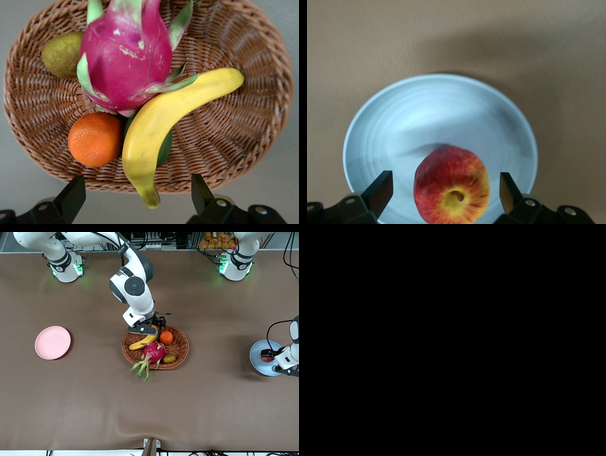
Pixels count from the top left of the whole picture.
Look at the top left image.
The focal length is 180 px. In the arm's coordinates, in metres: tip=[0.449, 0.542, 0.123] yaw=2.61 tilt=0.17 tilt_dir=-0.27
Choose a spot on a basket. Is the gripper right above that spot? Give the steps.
Basket: pixel (261, 93)
Going straight down, the gripper lands at: (142, 169)
Gap right in the picture ≈ 0.128 m
Gap up in the picture ≈ 0.072 m
Picture right, in the arm's axes = (cos(yaw), sin(yaw)) = (cos(2.61), sin(2.61)) = (-0.862, 0.507)
Picture up, in the arm's axes = (-sin(yaw), cos(yaw)) = (-0.507, -0.862)
Move = gap right · picture right + gap up · picture up = 0.128 · (-0.862, 0.507) + 0.072 · (-0.507, -0.862) = (-0.147, 0.003) m
Target = tip + move = (0.449, 0.542) + (-0.147, 0.003) = (0.302, 0.545) m
Length of the move = √((-0.147)² + 0.003²) = 0.147 m
Lined up (within 0.02 m)? 0.147 ≥ 0.02, so no
